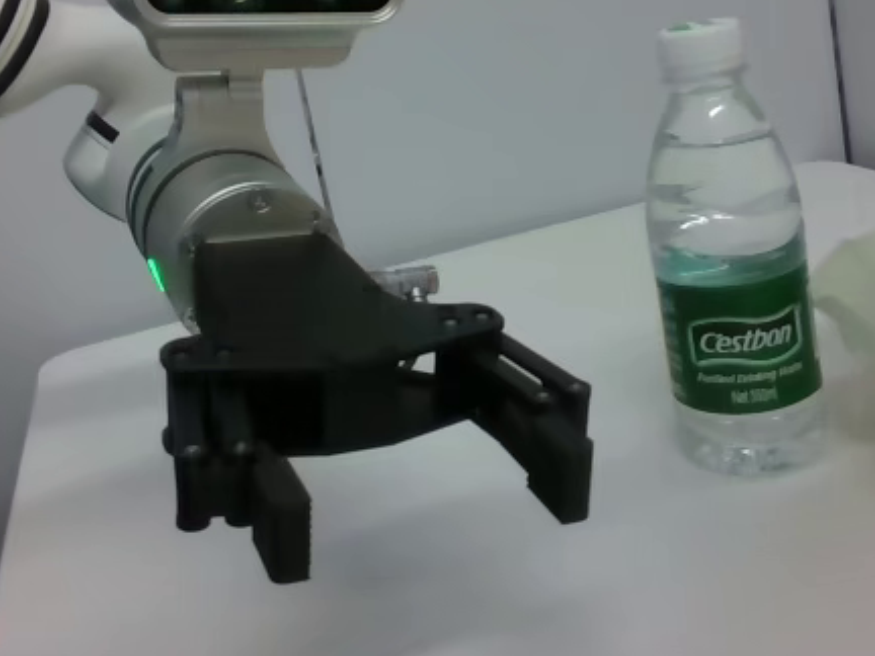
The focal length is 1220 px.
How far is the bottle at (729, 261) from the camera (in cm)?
47.5
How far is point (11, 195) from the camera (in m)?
0.843
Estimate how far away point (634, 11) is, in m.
0.908
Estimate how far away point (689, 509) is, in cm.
47.6
